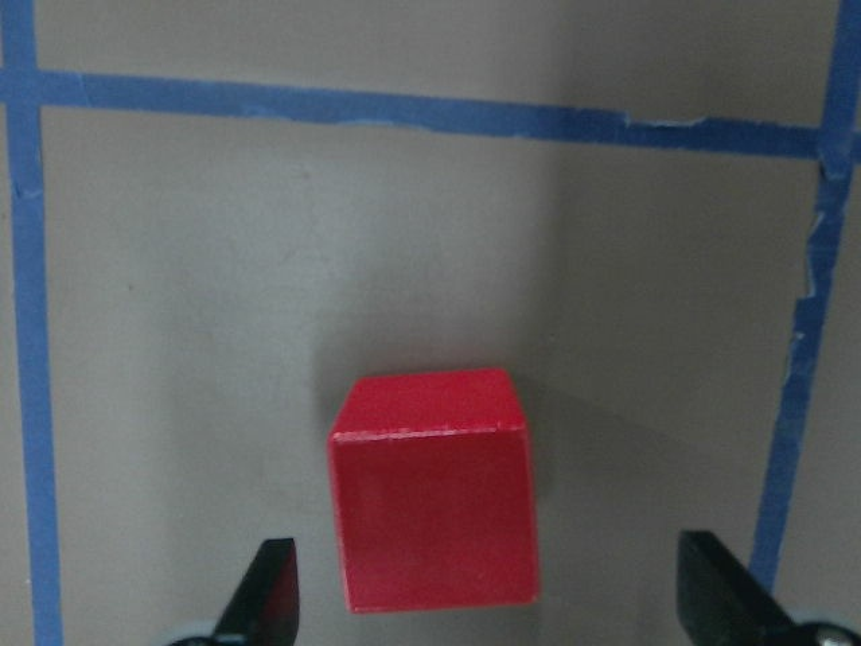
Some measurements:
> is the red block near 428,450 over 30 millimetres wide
yes
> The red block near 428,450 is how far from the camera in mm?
143
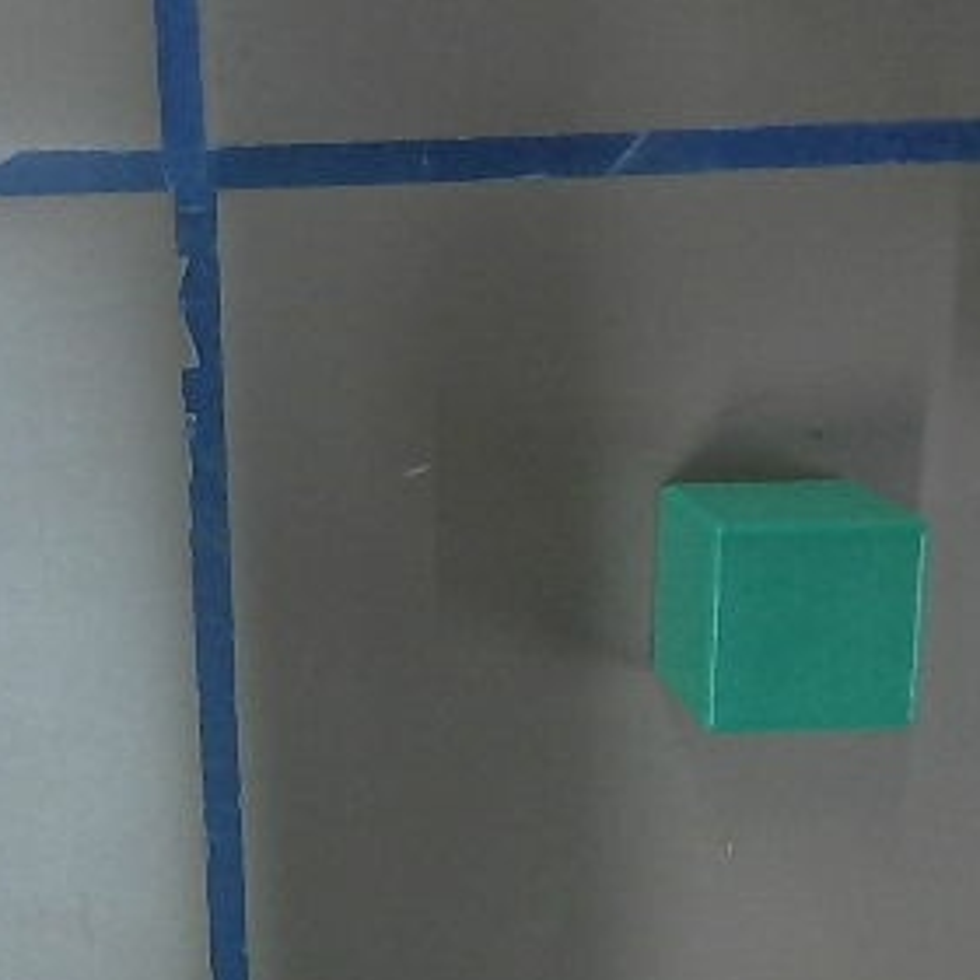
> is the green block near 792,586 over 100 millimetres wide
no
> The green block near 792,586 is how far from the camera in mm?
371
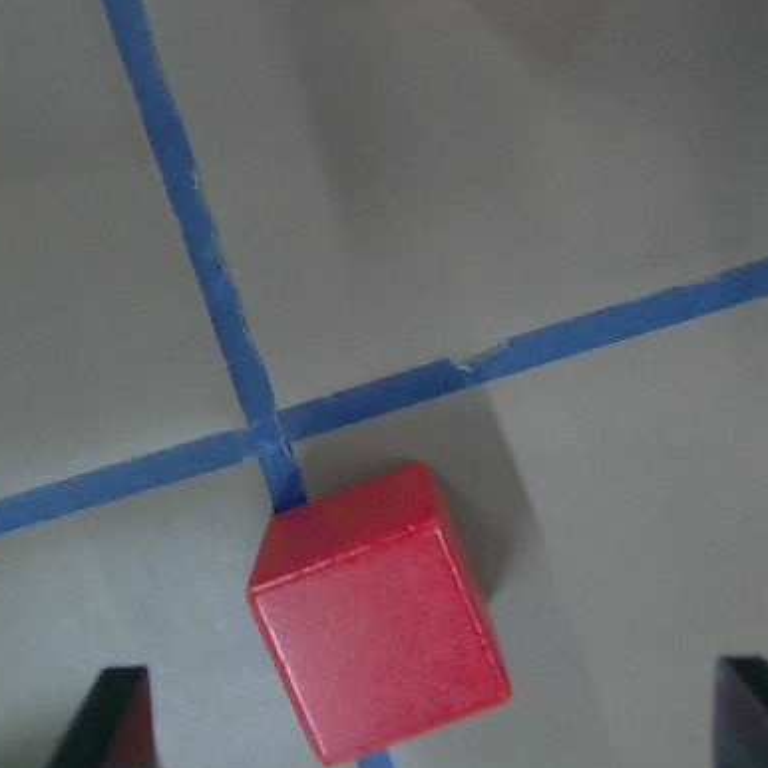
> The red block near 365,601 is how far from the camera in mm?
212
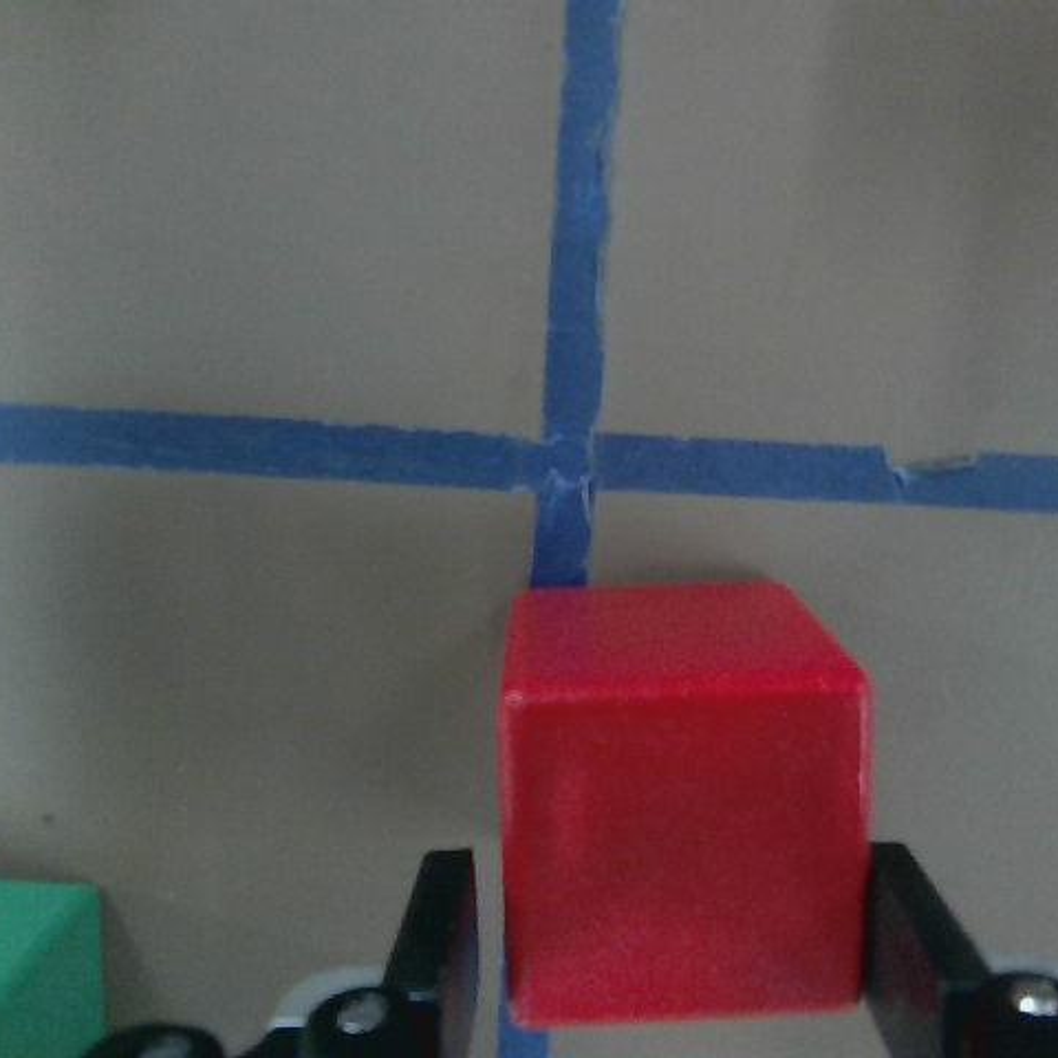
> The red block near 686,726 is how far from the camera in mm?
133
